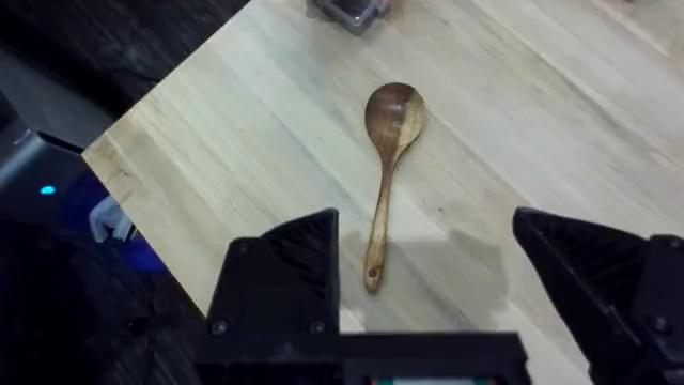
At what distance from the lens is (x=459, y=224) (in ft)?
1.440

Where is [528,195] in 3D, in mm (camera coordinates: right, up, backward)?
(212, 2, -436)

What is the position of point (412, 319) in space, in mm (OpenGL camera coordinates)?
(80, -134, -424)

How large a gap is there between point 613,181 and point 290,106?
383mm

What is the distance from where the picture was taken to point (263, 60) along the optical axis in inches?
20.27

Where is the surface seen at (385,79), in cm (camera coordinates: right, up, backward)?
(5.8, 14.6, -48.7)

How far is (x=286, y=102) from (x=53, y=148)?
84.5 centimetres

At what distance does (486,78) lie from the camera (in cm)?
47.0

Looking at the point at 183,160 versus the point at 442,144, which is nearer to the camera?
the point at 442,144

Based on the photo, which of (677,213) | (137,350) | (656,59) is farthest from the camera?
(137,350)

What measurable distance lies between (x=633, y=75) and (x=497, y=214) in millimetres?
227

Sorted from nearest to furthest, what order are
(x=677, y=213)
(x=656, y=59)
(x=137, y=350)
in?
(x=677, y=213) → (x=656, y=59) → (x=137, y=350)

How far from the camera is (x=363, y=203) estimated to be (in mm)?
458

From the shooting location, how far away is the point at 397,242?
0.444m

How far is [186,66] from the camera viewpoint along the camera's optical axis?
0.527m

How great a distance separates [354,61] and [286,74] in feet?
0.291

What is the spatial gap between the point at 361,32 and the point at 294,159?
0.187 m

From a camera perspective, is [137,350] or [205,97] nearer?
[205,97]

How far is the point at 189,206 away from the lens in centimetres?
48.6

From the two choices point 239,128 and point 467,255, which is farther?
point 239,128

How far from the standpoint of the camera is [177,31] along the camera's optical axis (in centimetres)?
160.1

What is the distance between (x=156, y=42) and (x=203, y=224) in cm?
143.4

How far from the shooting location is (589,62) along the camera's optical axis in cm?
45.7
